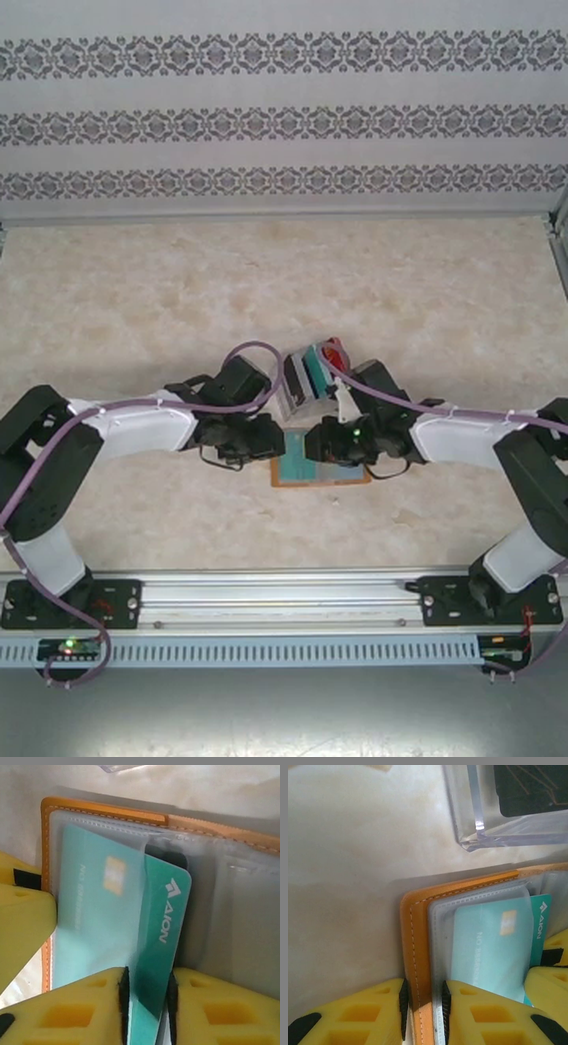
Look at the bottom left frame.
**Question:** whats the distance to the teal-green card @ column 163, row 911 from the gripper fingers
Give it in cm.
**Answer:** 2.5cm.

